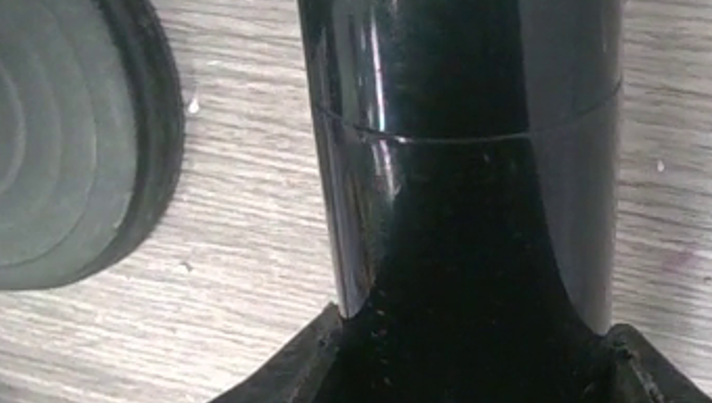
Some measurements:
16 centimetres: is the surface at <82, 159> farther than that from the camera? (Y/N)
Y
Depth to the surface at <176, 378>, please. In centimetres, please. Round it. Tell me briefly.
The camera is separated from the surface at <176, 378> by 27 centimetres.
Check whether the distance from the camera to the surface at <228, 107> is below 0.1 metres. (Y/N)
N
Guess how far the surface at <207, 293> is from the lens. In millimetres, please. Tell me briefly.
From where the picture was taken, the surface at <207, 293> is about 257 millimetres away.
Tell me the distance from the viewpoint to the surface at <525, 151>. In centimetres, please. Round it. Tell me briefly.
The distance from the camera to the surface at <525, 151> is 10 centimetres.
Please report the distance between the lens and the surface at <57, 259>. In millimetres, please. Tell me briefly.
Seen from the camera, the surface at <57, 259> lies at a depth of 251 millimetres.
